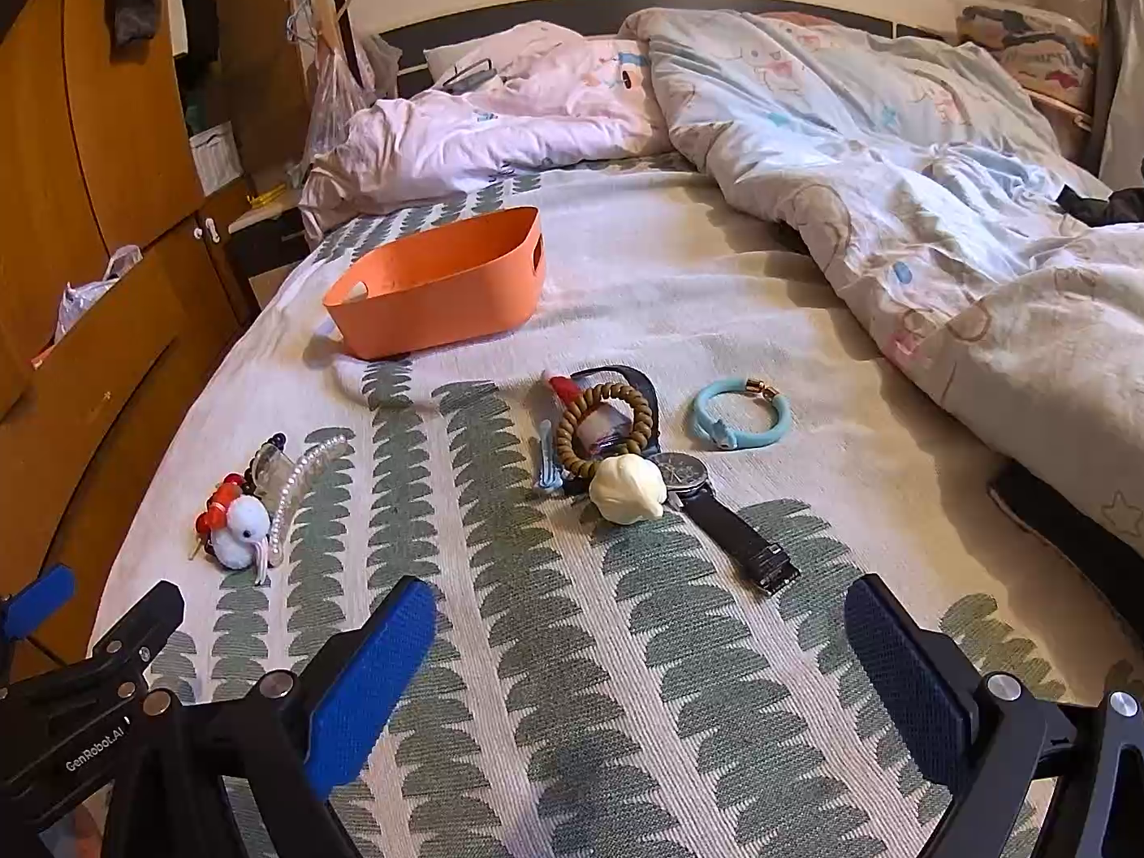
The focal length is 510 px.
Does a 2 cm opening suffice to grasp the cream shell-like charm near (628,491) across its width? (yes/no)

no

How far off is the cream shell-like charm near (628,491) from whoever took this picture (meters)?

approx. 0.225 m

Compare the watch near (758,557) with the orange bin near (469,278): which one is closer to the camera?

the watch

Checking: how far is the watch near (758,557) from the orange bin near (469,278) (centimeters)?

approx. 28.6 cm

